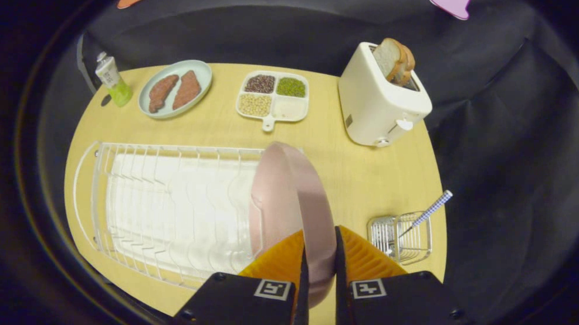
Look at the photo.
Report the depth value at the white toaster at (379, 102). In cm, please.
27.6 cm
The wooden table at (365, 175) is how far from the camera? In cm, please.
39.0 cm
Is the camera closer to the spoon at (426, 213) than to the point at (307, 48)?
Yes
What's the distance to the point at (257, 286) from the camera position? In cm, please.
6.8 cm
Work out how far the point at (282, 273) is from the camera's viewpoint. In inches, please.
3.4 in
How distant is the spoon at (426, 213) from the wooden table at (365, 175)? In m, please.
0.182 m
